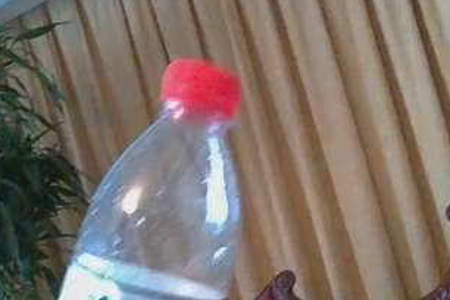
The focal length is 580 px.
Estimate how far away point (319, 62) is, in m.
2.233
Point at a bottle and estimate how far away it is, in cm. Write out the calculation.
Location: (147, 277)
Opposite edges: (89, 209), (234, 255)
Size in the image = √((234 − 89)² + (255 − 209)²) = 152 px
True size ≈ 5.9 cm
Depth = focal length × true size ÷ size in the image = 580 × 5.9 ÷ 152 = 22.5 cm
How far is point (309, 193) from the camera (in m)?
2.312
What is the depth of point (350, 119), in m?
2.212
